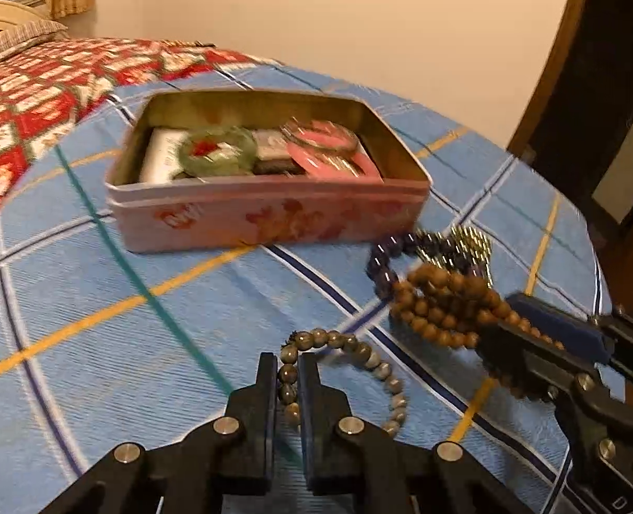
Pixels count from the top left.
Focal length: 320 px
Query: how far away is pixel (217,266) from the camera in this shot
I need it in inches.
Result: Its depth is about 6.9 in.
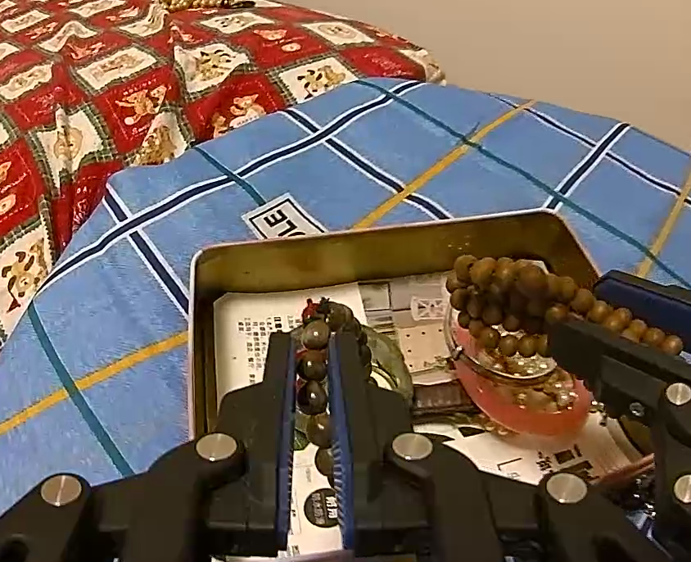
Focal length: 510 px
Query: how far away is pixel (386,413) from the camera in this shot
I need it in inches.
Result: Its depth is about 3.9 in.
